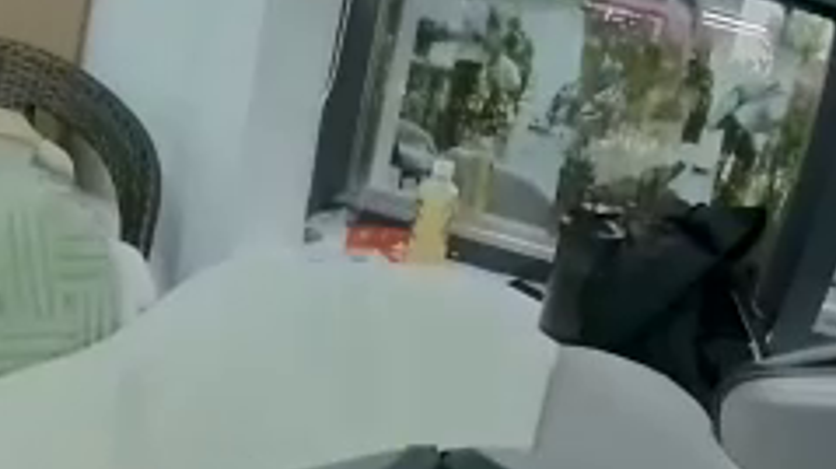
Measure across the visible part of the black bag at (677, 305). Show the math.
True size ≈ 27.6 cm
Endpoints: (548, 298), (750, 309)
Size in pixels = √((750 − 548)² + (309 − 298)²) = 202 px
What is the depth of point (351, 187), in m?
1.107
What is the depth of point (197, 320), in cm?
45.2
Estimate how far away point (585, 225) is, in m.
0.704
